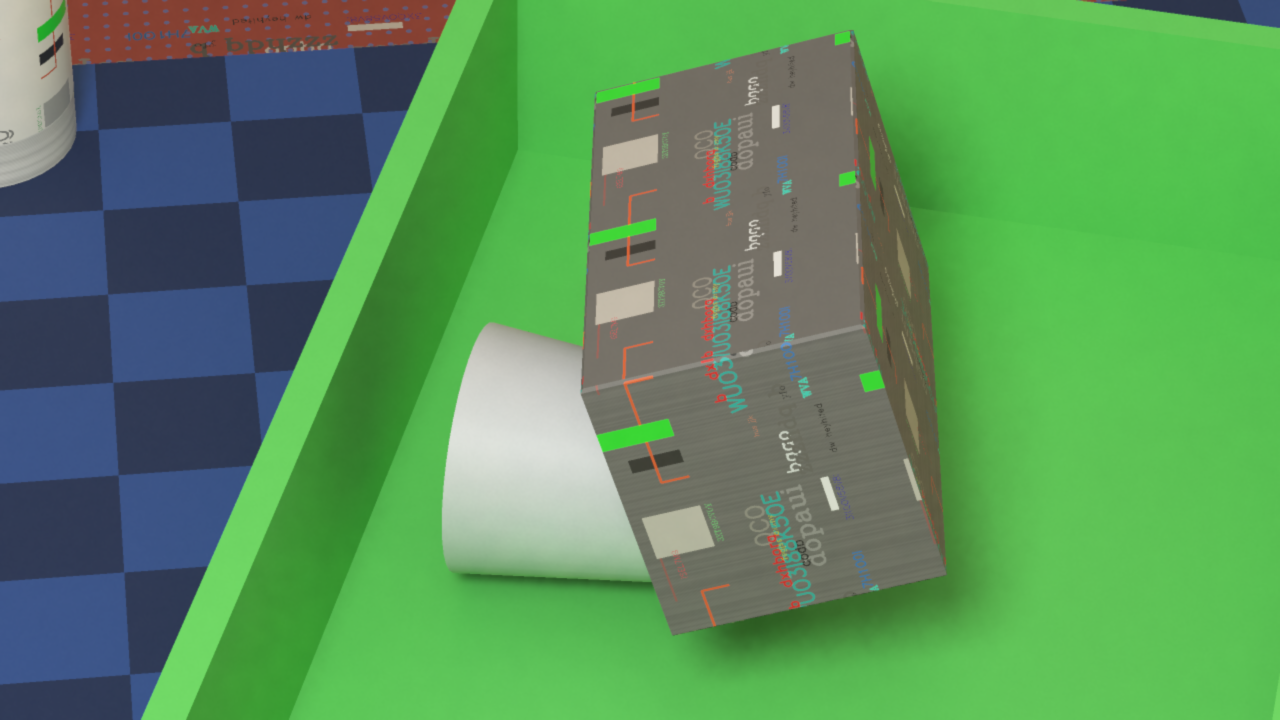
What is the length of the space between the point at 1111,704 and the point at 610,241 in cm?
17.8

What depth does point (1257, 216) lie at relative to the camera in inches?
49.99

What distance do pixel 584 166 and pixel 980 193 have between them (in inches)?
4.52

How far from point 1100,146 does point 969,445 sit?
10.6 cm

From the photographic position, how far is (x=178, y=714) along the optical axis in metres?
1.03

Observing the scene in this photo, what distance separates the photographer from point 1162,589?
1171 mm

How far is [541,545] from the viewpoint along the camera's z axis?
113.6 centimetres

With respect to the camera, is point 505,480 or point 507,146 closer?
point 505,480

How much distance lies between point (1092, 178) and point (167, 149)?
26.8 cm

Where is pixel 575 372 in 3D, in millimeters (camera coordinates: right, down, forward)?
(-16, 3, 1138)

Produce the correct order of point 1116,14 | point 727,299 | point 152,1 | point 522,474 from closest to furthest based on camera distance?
point 727,299 → point 522,474 → point 1116,14 → point 152,1

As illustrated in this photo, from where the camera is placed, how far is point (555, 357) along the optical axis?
1142 millimetres

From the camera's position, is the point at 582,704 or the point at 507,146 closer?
the point at 582,704

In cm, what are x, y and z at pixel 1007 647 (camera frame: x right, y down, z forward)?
(9.4, 7.3, 115.3)

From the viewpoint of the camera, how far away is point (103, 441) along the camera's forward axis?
1214mm

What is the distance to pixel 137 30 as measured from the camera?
9.513ft

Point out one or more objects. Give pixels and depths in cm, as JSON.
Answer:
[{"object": "box", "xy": [761, 336], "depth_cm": 103.6}]

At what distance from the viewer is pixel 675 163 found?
43.53 inches
